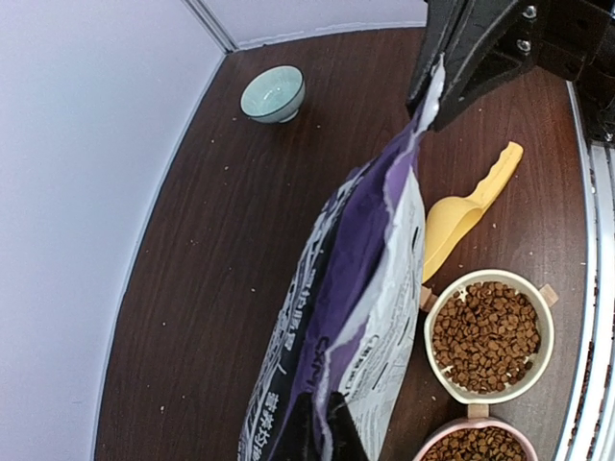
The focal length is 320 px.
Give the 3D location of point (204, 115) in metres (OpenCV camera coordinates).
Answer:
(-0.234, -0.260, 0.616)

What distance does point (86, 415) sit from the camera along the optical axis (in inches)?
18.48

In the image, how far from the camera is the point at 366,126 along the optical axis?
452 millimetres

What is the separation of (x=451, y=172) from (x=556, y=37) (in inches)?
11.43

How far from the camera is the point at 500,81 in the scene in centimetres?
11.5

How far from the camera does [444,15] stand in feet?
0.297

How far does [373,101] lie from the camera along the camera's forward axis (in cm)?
46.4

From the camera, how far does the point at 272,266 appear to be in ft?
1.415

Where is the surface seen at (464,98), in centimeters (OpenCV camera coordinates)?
(5.8, -5.5, 10.9)

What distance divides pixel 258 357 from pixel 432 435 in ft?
0.766

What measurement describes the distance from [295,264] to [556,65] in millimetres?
360

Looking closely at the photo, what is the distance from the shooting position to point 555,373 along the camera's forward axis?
0.854 ft

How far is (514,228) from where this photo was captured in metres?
0.329

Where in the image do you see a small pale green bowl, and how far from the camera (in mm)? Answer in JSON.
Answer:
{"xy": [274, 92], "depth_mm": 509}

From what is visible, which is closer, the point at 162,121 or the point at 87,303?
the point at 87,303

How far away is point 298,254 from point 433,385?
0.233 m

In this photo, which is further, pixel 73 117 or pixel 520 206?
pixel 73 117

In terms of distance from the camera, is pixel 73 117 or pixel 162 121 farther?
pixel 162 121
